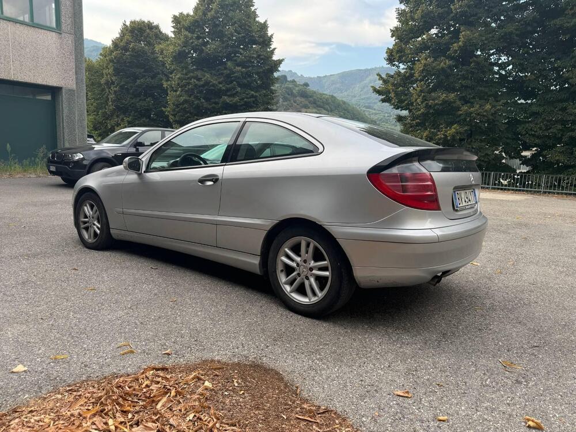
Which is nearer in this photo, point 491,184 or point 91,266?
point 91,266

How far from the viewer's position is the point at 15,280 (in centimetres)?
397

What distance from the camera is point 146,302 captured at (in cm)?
356

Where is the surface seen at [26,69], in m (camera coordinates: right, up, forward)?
(-9.11, 5.08, 15.25)

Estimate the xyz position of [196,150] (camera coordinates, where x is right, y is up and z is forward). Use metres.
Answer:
(-0.89, 0.64, 4.27)

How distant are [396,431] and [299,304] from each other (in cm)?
140

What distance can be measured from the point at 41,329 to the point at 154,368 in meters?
1.06

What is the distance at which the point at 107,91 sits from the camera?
131 feet

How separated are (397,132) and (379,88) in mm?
20461

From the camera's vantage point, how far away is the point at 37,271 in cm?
425

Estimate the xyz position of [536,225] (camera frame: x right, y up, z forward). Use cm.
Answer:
(470, -18, 829)

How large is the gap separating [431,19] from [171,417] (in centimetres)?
2225

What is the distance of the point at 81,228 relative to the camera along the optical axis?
5293 millimetres

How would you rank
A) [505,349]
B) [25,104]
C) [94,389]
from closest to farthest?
1. [94,389]
2. [505,349]
3. [25,104]

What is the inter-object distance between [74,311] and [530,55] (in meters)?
21.4

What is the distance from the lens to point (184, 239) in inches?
166

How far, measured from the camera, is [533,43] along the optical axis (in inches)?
761

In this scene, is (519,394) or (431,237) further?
(431,237)

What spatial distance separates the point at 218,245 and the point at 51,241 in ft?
9.31

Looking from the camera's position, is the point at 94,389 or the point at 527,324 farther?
the point at 527,324

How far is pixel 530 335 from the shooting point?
3168mm

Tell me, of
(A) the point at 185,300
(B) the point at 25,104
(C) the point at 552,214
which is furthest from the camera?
(B) the point at 25,104

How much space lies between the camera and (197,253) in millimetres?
4137
